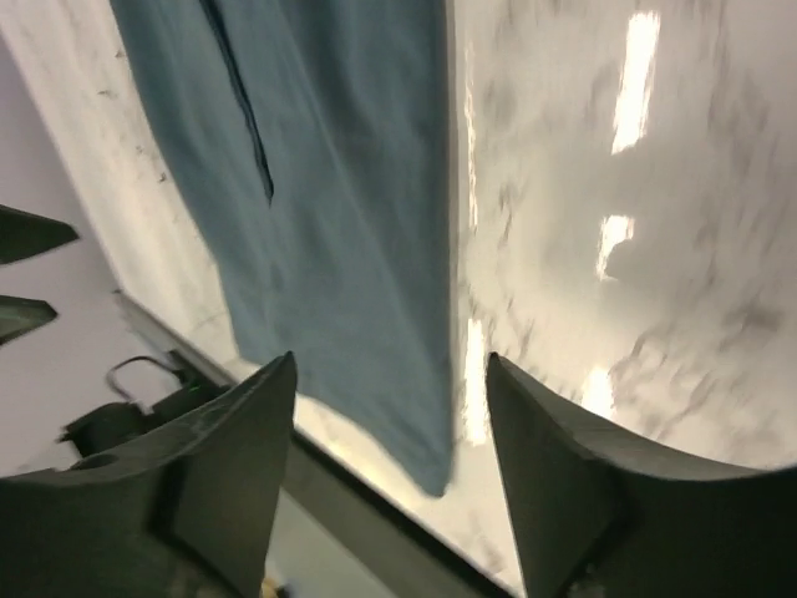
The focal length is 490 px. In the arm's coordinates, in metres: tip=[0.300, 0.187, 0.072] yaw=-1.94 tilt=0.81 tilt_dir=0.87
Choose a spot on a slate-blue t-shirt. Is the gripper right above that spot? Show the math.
Slate-blue t-shirt: at (336, 186)
Going straight down, the gripper lands at: (508, 284)
Error right in the picture ≈ -0.090 m
Error up in the picture ≈ 0.017 m
Picture right, in the arm's axes = (cos(yaw), sin(yaw)) = (cos(-1.94), sin(-1.94)) = (-0.361, -0.933)
Picture up, in the arm's axes = (-sin(yaw), cos(yaw)) = (0.933, -0.361)
Move = error right × picture right + error up × picture up = -0.090 × (-0.361, -0.933) + 0.017 × (0.933, -0.361) = (0.048, 0.078) m
Goal = tip + move = (0.300, 0.187) + (0.048, 0.078) = (0.348, 0.265) m
Distance to move = √(0.048² + 0.078²) = 0.092 m
Lined up (within 0.02 m)? 0.092 ≥ 0.02, so no
